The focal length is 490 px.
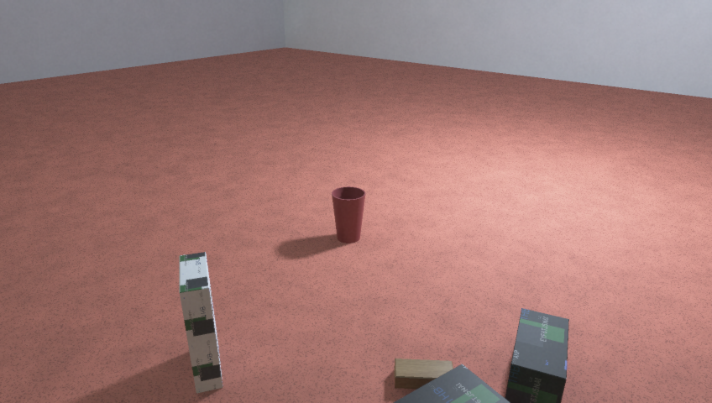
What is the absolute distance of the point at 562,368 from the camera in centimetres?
65.8

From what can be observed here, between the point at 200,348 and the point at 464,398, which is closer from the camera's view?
the point at 464,398

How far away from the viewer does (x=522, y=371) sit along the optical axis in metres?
0.664

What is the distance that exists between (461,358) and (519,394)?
0.376ft

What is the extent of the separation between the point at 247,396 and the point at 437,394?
10.62 inches

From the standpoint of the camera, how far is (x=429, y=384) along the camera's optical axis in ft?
2.151

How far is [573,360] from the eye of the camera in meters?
0.773

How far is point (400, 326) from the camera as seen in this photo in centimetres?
84.7

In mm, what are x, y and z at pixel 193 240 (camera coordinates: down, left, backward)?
(89, 371, -1119)

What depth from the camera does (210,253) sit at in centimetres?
106.5

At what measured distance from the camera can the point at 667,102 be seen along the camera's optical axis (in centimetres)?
244.7

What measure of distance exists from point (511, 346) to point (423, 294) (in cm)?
19.2

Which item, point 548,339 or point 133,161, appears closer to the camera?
point 548,339

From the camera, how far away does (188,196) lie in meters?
1.348

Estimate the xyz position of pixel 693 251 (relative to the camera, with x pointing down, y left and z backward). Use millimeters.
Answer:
(111, -748, -1089)

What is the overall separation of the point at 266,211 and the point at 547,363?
793 mm

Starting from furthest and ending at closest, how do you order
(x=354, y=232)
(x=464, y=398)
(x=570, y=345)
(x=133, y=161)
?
(x=133, y=161) → (x=354, y=232) → (x=570, y=345) → (x=464, y=398)

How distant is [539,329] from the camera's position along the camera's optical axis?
0.733 metres

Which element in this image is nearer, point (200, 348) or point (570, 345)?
point (200, 348)

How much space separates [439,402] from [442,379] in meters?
0.042

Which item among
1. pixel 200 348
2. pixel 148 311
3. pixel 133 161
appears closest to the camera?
pixel 200 348

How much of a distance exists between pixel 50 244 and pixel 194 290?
2.156 ft

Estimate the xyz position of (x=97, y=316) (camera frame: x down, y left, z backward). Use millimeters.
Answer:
(203, 455, -864)
